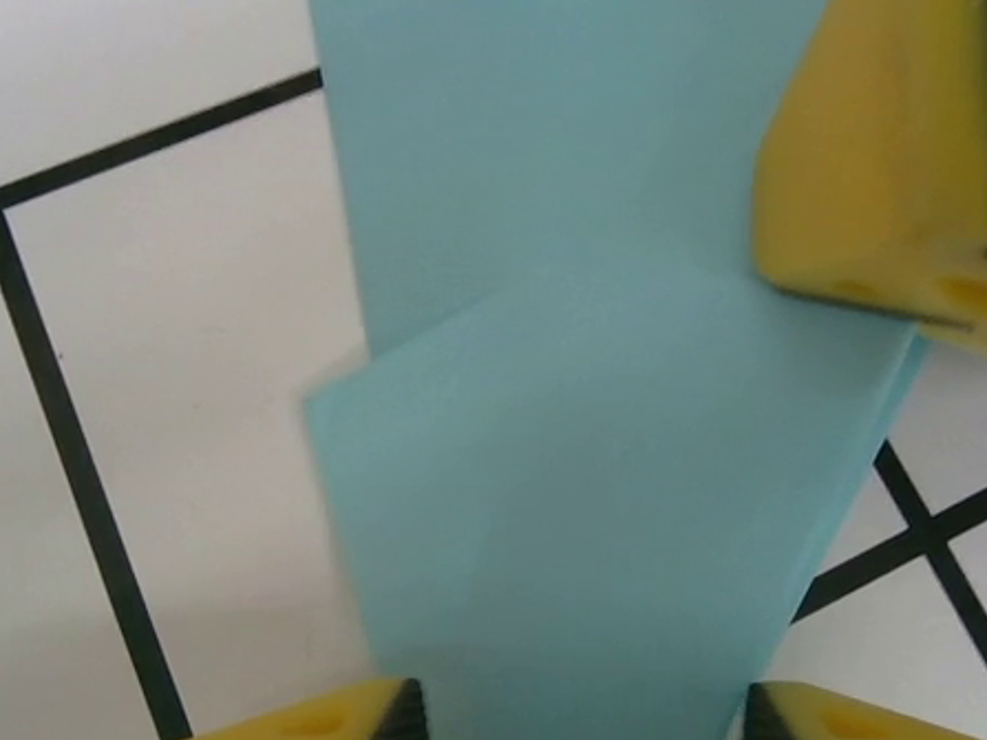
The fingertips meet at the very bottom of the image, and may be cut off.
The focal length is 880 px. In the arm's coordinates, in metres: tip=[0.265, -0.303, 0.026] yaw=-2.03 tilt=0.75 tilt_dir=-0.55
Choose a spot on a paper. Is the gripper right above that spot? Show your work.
Paper: at (577, 464)
Going straight down, the gripper lands at: (573, 711)
Offset right in the image ≈ 0.000 m
Offset up in the image ≈ 0.031 m
Image right, in the arm's axes = (cos(yaw), sin(yaw)) = (cos(-2.03), sin(-2.03)) = (-0.443, -0.896)
Image up, in the arm's axes = (-sin(yaw), cos(yaw)) = (0.896, -0.443)
Move = offset right × image right + offset up × image up = 0.000 × (-0.443, -0.896) + 0.031 × (0.896, -0.443) = (0.028, -0.014) m
New position = tip + move = (0.265, -0.303) + (0.028, -0.014) = (0.293, -0.317) m
Distance to move = √(0.028² + (-0.014)²) = 0.031 m
Lined up (within 0.02 m)? 0.031 ≥ 0.02, so no
